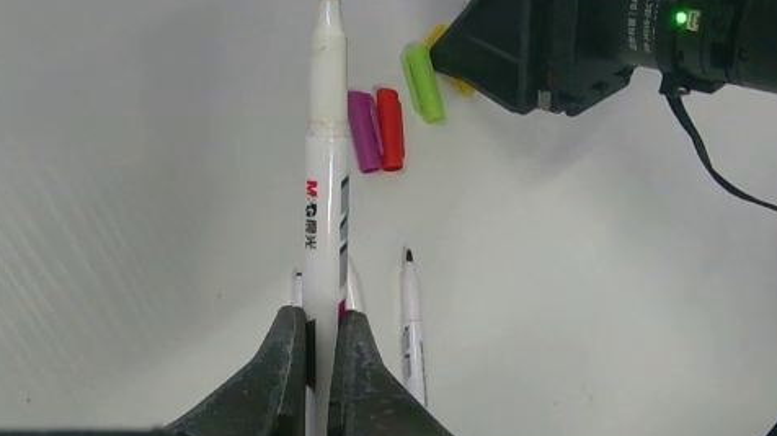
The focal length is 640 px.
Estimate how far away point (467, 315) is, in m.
0.323
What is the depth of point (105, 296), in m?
0.262
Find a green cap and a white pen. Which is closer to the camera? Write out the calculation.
Green cap: at (425, 92), depth ~ 33.5 cm
White pen: at (327, 206), depth ~ 13.6 cm
Comparison: 13.6 < 33.5
Answer: white pen
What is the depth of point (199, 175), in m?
0.288
